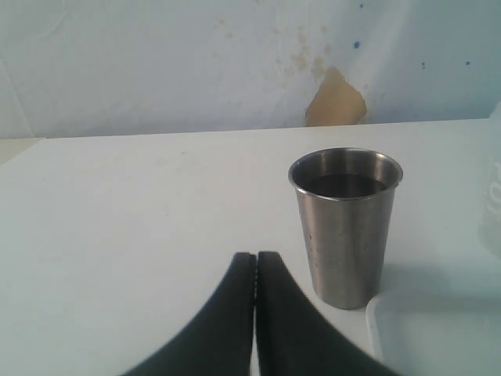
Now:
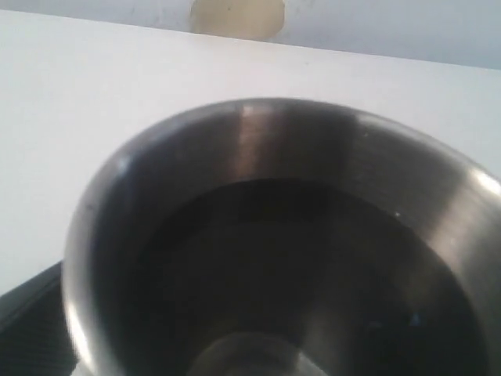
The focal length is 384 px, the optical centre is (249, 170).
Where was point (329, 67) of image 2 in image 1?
[401, 134]
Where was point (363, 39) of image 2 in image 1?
[427, 111]
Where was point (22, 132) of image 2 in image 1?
[230, 189]
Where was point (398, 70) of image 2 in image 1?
[457, 128]
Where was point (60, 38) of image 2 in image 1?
[234, 143]
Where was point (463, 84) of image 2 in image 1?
out of view
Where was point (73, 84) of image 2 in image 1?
[247, 165]
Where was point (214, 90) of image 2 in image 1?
hidden
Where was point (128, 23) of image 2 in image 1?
[268, 127]
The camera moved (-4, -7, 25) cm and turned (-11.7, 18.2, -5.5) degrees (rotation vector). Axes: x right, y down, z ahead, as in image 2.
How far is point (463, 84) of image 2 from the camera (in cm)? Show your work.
Same point in image 1: out of view, so can't triangulate
Depth by eye ≈ 48.4 cm
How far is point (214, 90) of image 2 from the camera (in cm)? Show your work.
Same point in image 1: hidden, so can't triangulate
Depth by eye ≈ 37.8 cm
